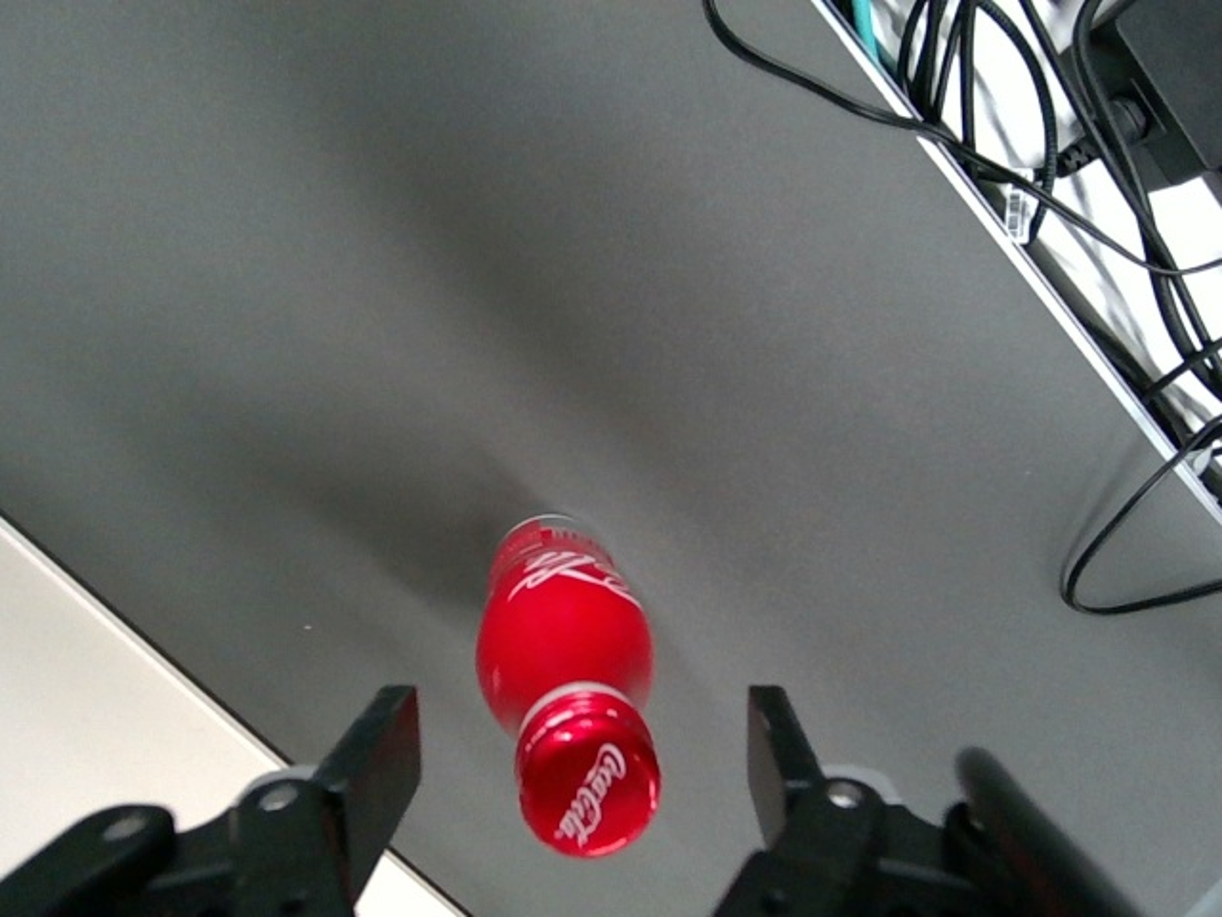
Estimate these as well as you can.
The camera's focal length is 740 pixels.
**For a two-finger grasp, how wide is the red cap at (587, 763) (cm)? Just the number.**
2.6

